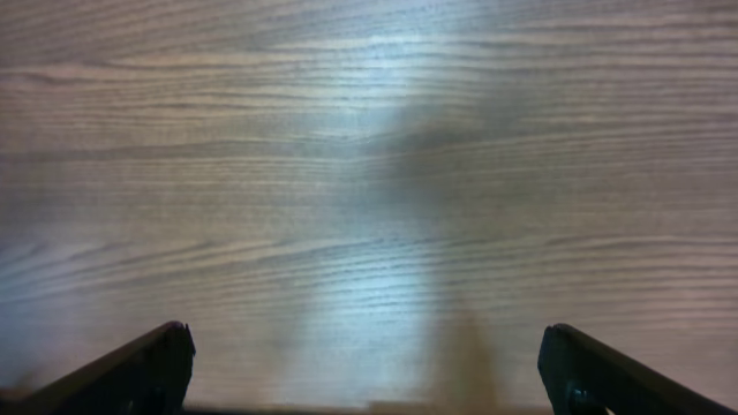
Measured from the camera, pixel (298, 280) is 13.8 inches away.
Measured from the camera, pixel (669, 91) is 10.5 inches away.
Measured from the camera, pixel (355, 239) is 13.0 inches away.
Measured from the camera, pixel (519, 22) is 10.4 inches away.
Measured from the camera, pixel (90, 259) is 14.7 inches away.
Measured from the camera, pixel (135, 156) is 13.1 inches away.
